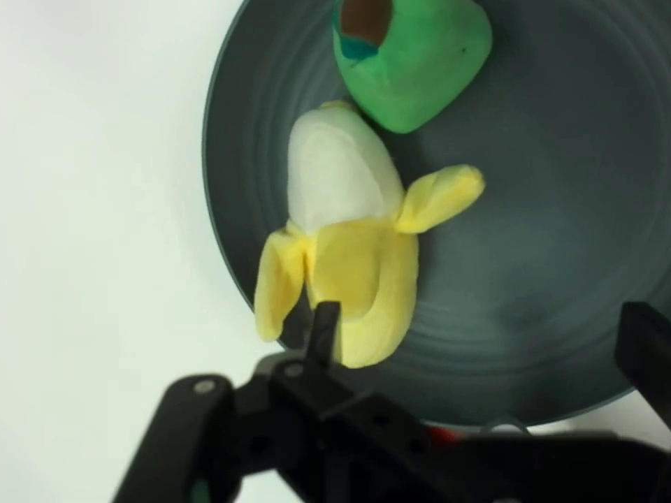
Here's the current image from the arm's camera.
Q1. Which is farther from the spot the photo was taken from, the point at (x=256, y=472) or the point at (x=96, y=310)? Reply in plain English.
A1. The point at (x=96, y=310) is deeper.

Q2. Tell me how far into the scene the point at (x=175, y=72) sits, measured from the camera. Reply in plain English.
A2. Depth: 284 millimetres.

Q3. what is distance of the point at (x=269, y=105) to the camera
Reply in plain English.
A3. Around 258 millimetres.

